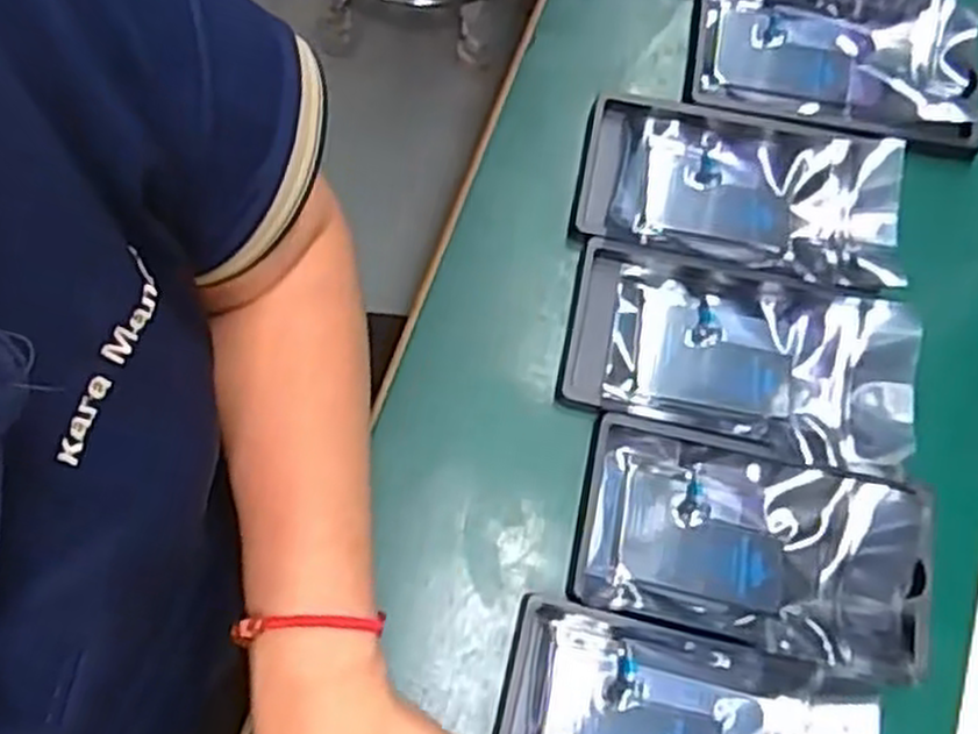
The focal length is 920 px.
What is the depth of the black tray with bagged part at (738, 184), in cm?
49.5
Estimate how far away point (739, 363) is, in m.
0.454
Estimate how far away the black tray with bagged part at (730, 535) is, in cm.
43.0
